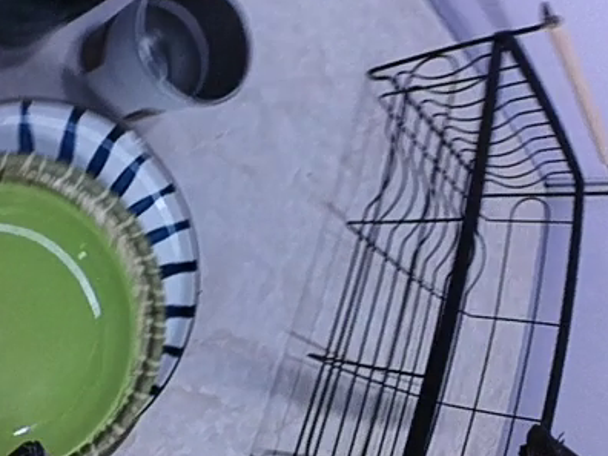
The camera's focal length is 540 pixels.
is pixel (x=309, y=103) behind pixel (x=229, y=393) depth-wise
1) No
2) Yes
2
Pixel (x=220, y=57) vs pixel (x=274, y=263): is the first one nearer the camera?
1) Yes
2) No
1
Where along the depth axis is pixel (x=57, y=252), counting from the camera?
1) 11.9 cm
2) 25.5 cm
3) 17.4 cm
2
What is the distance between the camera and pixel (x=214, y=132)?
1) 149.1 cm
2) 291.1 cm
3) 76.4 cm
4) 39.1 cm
4
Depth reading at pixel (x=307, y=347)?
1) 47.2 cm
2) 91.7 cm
1
